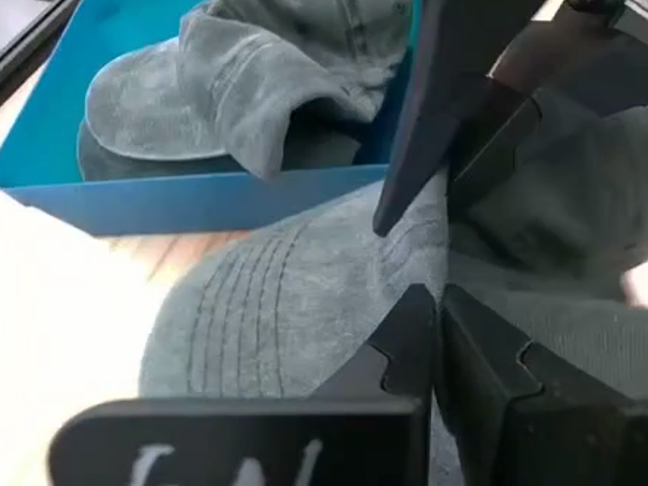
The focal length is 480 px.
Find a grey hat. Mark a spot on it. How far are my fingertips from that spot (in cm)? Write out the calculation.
Where the fingertips would meet: pixel (438, 309), depth ≈ 11.0 cm
Grey hat: pixel (288, 50), depth ≈ 25.2 cm
Forward = object depth - fingertip depth = 25.2 - 11.0 = 14.2 cm
Right of the fingertips ≈ -6.7 cm
Down from the fingertips ≈ -11.3 cm
Straight-line distance = √(forward² + right² + down²) = √(14.2² + (-6.7)² + (-11.3)²) = 19.3 cm
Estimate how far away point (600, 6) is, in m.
0.117
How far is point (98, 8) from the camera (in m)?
0.357
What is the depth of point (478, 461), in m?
0.075
